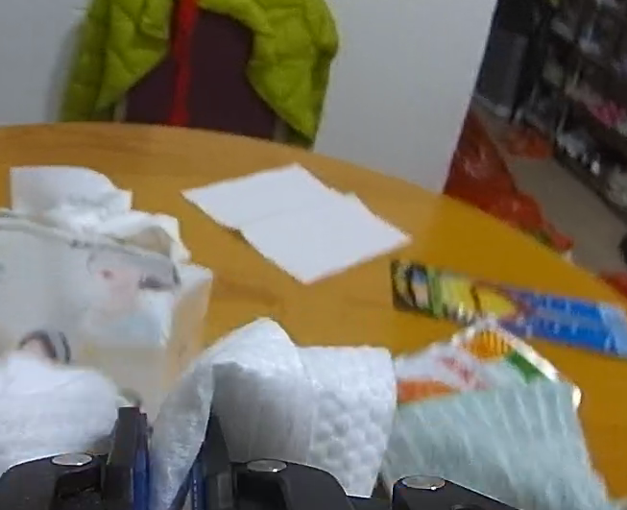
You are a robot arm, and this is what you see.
> is the spot at [482, 76] behind the spot at [352, 335] depth-wise
(yes/no)
yes
> How far off is the spot at [615, 72] from whoever took this picture? Give it in cm. No need to be exact. Spell it out.
three hundred sixteen centimetres
> Which is the more faraway one, the spot at [252, 395] or the spot at [602, 39]?
the spot at [602, 39]
> Which of the spot at [159, 37] and the spot at [189, 458] is at the greater distance from the camera?
the spot at [159, 37]
